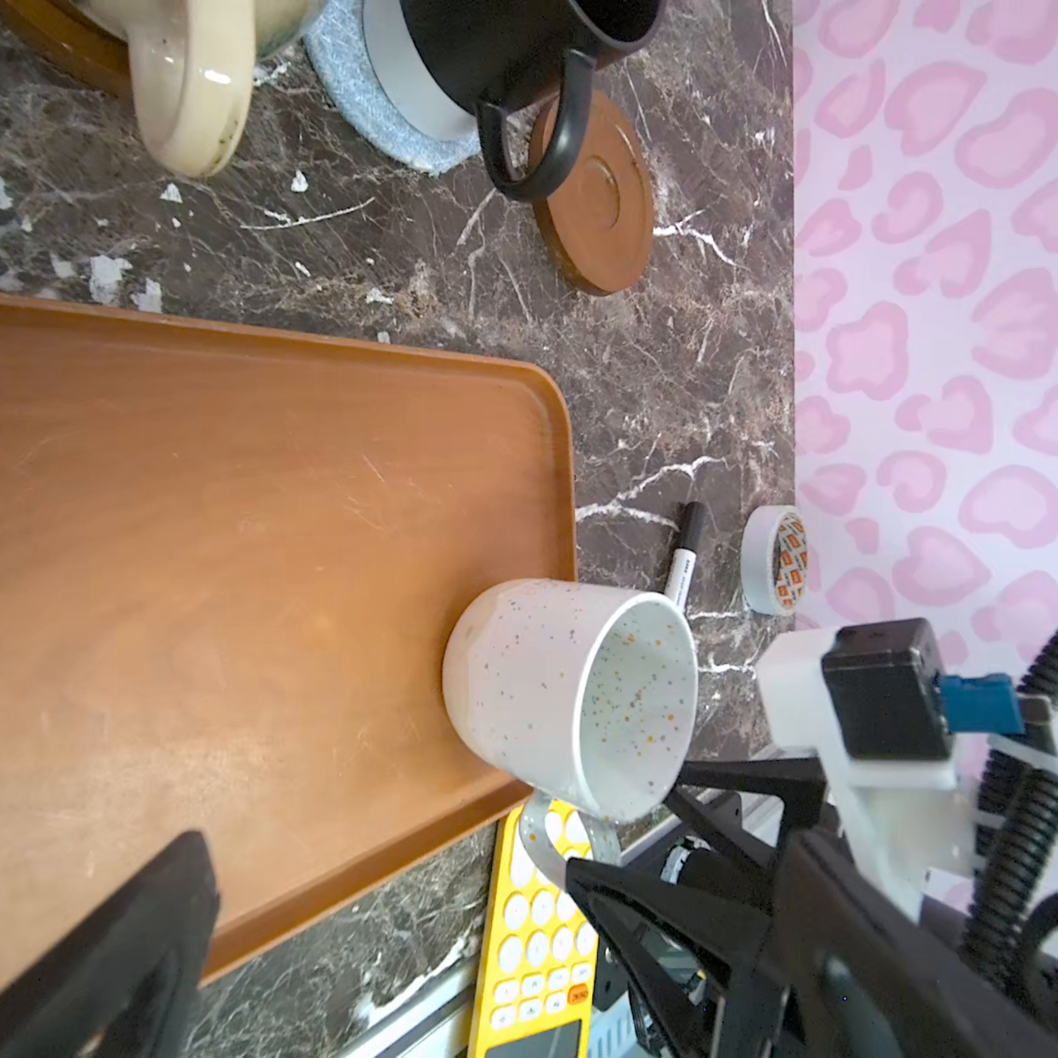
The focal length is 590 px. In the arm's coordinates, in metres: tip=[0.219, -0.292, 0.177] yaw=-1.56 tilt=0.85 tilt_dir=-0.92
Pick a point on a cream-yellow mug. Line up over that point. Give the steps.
Cream-yellow mug: at (197, 91)
Where the gripper would land: (174, 680)
Gap right in the picture ≈ -0.016 m (measured in the arm's xy plane; from this camera angle, the point appears right of the landing spot)
Gap up in the picture ≈ 0.153 m
Picture right, in the arm's axes = (cos(yaw), sin(yaw)) = (cos(-1.56), sin(-1.56)) = (0.011, -1.000)
Picture up, in the arm's axes = (-sin(yaw), cos(yaw)) = (1.000, 0.011)
Move = gap right × picture right + gap up × picture up = -0.016 × (0.011, -1.000) + 0.153 × (1.000, 0.011) = (0.153, 0.018) m
Target = tip + move = (0.219, -0.292) + (0.153, 0.018) = (0.372, -0.274) m
Distance to move = √(0.153² + 0.018²) = 0.154 m
Lined up to begin with (within 0.02 m)? 0.154 ≥ 0.02, so no
